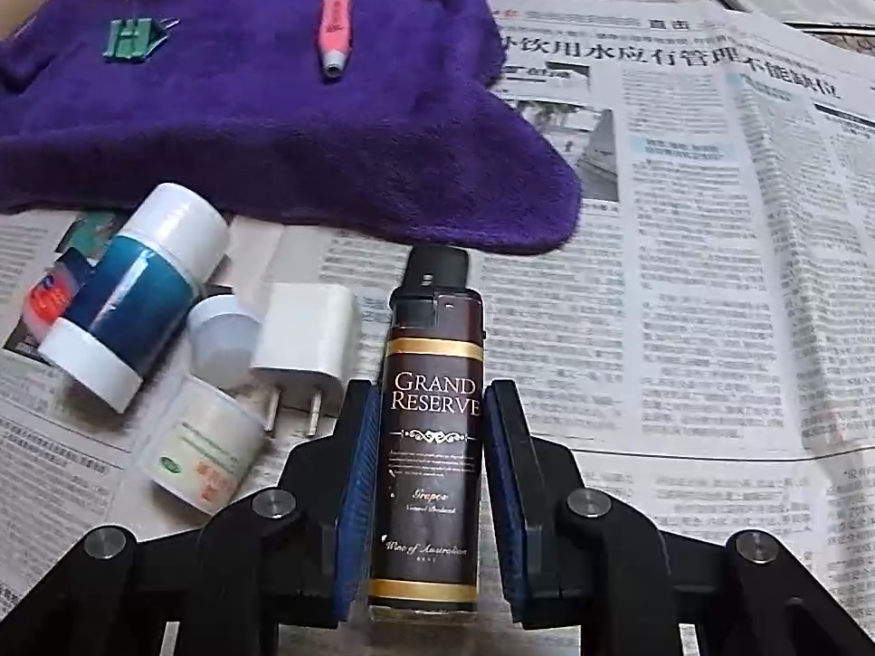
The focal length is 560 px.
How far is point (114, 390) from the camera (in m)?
0.146
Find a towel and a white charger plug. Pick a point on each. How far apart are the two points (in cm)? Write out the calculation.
Towel: at (402, 147), depth ≈ 18.1 cm
White charger plug: at (311, 323), depth ≈ 15.1 cm
Offset in the image plane ≈ 5.9 cm
Depth offset = 18.1 - 15.1 = 3.0 cm
Straight-line distance = sqrt(offset in the image plane^2 + depth offset^2) = sqrt(5.9^2 + 3.0^2) = 6.6 cm
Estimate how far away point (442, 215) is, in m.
0.191
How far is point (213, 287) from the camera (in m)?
0.185
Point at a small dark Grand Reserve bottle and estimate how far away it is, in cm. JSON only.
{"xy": [432, 380], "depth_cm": 12.1}
